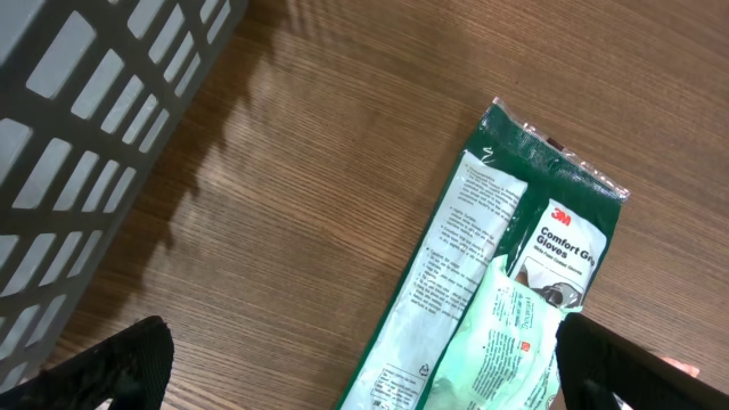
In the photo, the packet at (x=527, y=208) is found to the right of the gripper.
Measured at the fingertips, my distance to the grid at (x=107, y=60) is 13.4 cm.
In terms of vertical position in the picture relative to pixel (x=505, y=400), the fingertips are further up.
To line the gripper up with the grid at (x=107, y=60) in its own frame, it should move 9.4 cm to the left and 6.1 cm up.
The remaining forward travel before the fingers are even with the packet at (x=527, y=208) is 17.0 cm.
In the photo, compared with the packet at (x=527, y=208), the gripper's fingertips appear lower.
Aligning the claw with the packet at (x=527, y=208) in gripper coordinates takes 11.8 cm to the right and 4.8 cm down.
